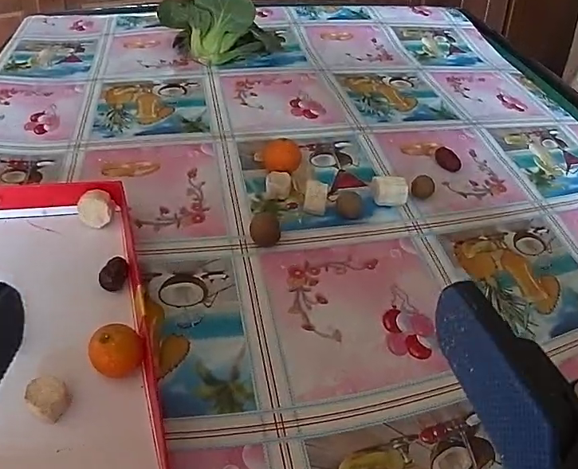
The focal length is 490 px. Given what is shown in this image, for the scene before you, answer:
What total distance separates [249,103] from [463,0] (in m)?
1.352

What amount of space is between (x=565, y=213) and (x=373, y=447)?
1.008ft

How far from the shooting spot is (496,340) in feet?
0.291

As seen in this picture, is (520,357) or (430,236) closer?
(520,357)

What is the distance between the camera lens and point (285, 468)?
0.246 metres

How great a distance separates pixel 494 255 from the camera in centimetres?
38.1

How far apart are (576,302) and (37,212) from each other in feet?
1.429

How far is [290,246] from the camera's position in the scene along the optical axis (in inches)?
14.74

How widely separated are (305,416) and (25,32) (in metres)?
0.680

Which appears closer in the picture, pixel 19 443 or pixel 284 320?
pixel 19 443

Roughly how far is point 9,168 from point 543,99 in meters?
0.667

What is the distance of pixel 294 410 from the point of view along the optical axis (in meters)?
0.274

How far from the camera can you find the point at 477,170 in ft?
1.537

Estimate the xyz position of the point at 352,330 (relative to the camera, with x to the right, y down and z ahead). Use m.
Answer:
(0.043, 0.064, 0.321)

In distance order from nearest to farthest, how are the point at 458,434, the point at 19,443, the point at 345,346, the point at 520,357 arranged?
1. the point at 520,357
2. the point at 19,443
3. the point at 458,434
4. the point at 345,346

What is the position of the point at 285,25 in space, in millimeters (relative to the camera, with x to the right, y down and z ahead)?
(-1, -315, 696)

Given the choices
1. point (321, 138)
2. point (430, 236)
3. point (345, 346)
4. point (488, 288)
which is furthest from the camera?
point (321, 138)

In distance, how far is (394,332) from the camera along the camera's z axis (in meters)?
0.322

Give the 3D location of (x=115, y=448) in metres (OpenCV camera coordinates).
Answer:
(-0.088, 0.119, 0.235)

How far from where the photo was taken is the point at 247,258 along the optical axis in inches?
14.20

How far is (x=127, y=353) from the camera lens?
0.259 meters

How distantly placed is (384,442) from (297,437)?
0.049 m

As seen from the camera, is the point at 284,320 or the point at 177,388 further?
the point at 284,320
